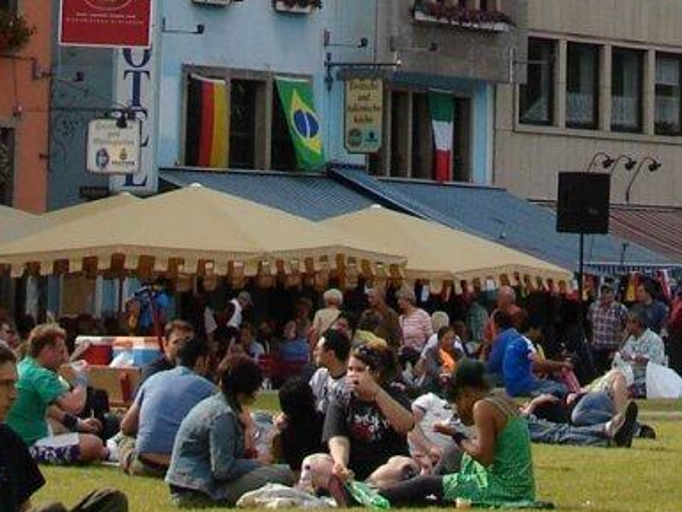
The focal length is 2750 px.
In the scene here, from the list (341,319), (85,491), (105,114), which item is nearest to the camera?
(85,491)

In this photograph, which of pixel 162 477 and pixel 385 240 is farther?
pixel 385 240

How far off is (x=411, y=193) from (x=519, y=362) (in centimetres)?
1855

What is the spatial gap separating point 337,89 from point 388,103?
56.2 inches

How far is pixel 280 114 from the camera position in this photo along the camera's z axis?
158 feet

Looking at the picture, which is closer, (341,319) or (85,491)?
(85,491)

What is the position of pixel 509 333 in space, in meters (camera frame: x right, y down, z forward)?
(1.93, 0.89, 31.38)

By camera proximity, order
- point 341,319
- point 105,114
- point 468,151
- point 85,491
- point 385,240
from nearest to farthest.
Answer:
1. point 85,491
2. point 341,319
3. point 385,240
4. point 105,114
5. point 468,151

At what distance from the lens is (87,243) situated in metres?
31.8

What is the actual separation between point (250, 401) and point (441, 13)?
33.8 m

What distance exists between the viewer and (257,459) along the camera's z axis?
59.9 ft

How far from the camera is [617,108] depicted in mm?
55427

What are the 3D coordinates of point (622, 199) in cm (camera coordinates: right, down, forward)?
(562, -113, 5463)

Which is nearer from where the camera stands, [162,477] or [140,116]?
[162,477]

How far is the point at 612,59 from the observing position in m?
55.2

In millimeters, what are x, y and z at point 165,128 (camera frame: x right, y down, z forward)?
(-2933, -2134, 46134)

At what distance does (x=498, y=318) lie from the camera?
116ft

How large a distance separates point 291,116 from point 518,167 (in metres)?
6.57

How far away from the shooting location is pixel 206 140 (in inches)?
1841

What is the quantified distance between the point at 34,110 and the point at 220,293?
4.30 m

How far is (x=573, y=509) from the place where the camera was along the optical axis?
55.9ft

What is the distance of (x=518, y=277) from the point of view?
38.6 meters

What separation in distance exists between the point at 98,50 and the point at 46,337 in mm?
26934
